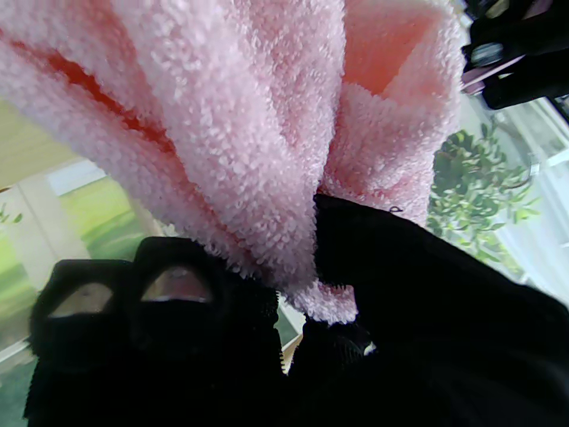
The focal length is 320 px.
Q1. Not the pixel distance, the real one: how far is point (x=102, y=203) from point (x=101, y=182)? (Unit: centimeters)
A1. 3.7 centimeters

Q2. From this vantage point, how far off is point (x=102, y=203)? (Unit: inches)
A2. 19.7 inches

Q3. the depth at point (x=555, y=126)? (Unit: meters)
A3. 0.850 meters

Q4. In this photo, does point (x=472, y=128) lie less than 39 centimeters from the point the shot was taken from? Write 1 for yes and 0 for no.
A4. 0

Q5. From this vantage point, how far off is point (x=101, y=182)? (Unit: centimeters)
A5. 51.1 centimeters

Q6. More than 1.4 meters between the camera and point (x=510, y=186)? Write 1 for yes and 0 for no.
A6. 0

